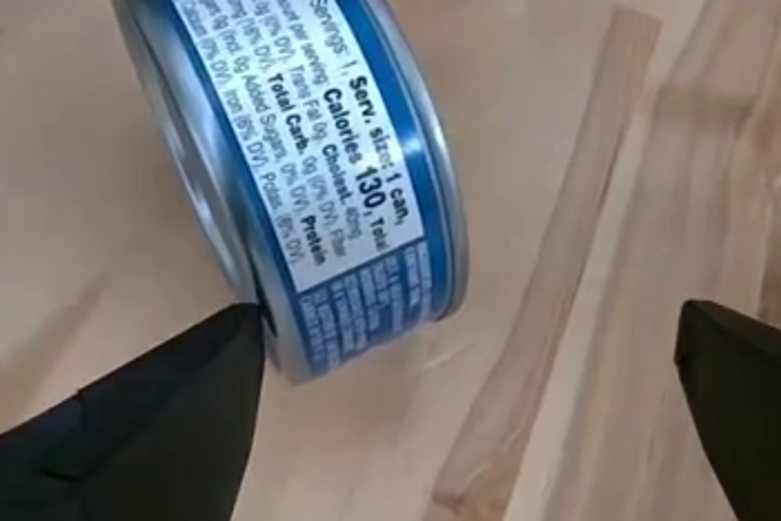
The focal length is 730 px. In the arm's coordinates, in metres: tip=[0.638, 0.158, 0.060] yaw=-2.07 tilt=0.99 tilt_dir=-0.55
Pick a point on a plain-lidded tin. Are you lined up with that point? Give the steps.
Plain-lidded tin: at (297, 119)
Spot straight below the gripper: (440, 450)
Error right in the image ≈ -0.030 m
Error up in the image ≈ 0.027 m
Image right, in the arm's axes = (cos(yaw), sin(yaw)) = (cos(-2.07), sin(-2.07)) = (-0.479, -0.878)
Image up, in the arm's axes = (-sin(yaw), cos(yaw)) = (0.878, -0.479)
Move = error right × image right + error up × image up = -0.030 × (-0.479, -0.878) + 0.027 × (0.878, -0.479) = (0.038, 0.013) m
New position = tip + move = (0.638, 0.158) + (0.038, 0.013) = (0.676, 0.171) m
Distance to move = √(0.038² + 0.013²) = 0.040 m
Lined up (within 0.02 m)? 0.040 ≥ 0.02, so no
